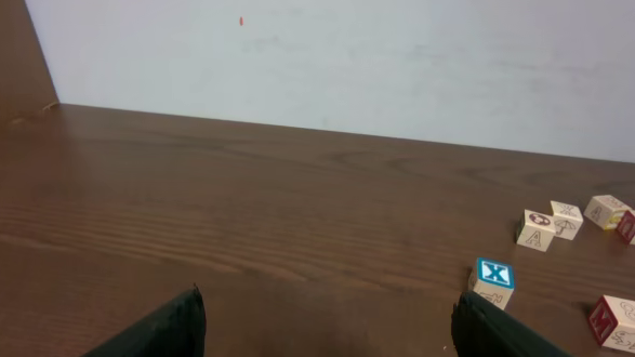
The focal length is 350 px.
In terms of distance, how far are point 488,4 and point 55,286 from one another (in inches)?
23.69

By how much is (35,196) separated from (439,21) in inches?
22.39

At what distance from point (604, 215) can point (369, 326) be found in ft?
1.097

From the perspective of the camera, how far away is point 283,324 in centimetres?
27.9

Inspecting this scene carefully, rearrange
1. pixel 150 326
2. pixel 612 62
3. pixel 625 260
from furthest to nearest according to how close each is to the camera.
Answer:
pixel 612 62 → pixel 625 260 → pixel 150 326

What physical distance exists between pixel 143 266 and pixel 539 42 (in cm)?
58.5

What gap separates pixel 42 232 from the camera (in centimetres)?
36.0

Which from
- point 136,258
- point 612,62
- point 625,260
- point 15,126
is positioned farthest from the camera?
point 15,126

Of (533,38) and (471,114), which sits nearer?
(533,38)

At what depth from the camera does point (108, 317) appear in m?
0.278

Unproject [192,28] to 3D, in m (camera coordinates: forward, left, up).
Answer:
(0.562, 0.197, 0.236)

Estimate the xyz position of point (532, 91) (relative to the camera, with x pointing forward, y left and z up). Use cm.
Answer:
(53.3, -33.5, 13.6)

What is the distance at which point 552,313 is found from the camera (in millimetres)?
297

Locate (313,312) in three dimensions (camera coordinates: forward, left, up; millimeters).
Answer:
(290, 3, -111)

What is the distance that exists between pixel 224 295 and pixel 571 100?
1.885 ft

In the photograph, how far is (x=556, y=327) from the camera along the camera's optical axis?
28.5cm

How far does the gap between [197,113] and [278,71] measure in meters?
0.171

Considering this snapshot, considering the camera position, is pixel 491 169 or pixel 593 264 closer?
pixel 593 264

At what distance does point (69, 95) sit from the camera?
2.153 feet

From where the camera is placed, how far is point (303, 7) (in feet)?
1.714

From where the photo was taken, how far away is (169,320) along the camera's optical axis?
7.7cm

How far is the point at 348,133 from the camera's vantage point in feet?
1.997

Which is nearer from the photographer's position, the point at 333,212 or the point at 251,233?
the point at 251,233
